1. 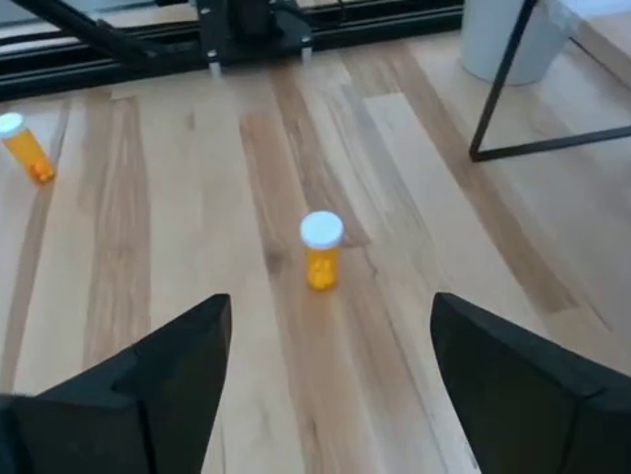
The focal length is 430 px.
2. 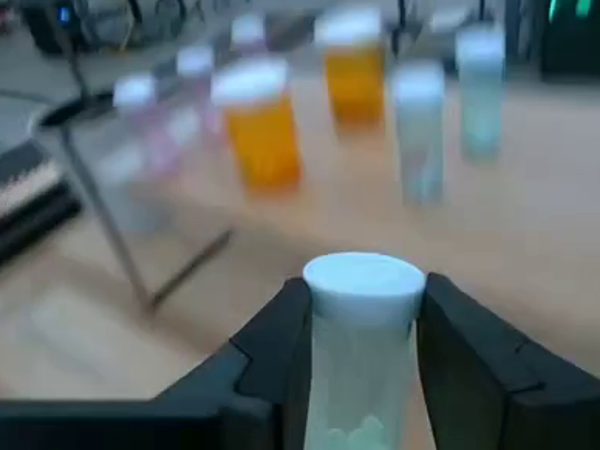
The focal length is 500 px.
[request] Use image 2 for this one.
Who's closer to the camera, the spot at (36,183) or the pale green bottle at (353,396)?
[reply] the pale green bottle at (353,396)
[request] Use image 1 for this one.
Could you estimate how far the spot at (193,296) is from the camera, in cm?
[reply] 30.7 cm
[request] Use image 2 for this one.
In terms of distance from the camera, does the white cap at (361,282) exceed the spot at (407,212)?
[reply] no
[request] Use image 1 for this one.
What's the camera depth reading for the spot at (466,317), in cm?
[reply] 9.0 cm
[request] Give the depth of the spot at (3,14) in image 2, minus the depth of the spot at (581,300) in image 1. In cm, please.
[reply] 451.4 cm
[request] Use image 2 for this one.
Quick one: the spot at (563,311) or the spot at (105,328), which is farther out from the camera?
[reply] the spot at (105,328)
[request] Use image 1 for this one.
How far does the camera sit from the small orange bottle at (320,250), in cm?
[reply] 27.3 cm
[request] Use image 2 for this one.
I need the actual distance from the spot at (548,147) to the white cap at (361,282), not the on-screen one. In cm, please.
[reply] 25.1 cm
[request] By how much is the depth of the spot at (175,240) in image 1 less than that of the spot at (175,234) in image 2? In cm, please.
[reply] 22.2 cm
